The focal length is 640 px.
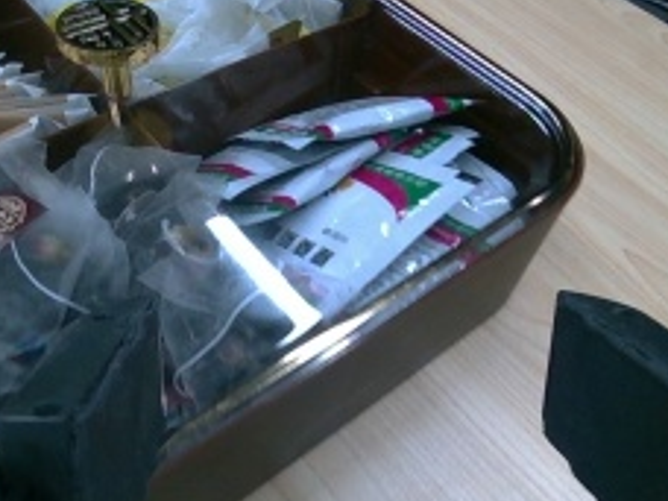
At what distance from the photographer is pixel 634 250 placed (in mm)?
290

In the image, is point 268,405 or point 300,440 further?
point 300,440

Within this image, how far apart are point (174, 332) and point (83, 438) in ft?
0.37

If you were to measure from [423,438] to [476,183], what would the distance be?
90mm

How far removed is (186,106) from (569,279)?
0.566 ft

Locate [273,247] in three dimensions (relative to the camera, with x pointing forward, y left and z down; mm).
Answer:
(218, 21, -1)

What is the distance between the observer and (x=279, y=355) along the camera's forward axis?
0.16 metres

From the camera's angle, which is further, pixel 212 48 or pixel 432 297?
pixel 212 48

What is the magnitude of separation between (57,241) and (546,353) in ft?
0.59

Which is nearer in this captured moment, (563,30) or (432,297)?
(432,297)

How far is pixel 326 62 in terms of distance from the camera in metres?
0.29

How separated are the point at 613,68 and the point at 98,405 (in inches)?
15.08

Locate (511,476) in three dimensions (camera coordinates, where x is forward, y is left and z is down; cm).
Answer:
(21.5, -6.0, 7.7)

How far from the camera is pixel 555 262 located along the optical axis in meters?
0.28

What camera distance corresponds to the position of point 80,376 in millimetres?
71

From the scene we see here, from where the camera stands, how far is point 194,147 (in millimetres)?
257

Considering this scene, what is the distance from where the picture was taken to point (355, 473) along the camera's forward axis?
0.680 ft

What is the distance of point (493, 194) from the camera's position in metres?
0.24

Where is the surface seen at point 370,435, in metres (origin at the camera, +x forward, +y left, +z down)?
(0.217, -0.012, 0.064)

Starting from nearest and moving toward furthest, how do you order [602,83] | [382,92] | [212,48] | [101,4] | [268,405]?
[268,405] → [101,4] → [212,48] → [382,92] → [602,83]

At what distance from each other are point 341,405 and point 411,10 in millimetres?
170

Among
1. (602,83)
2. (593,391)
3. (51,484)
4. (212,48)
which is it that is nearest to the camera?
(51,484)

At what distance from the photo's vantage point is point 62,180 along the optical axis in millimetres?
202
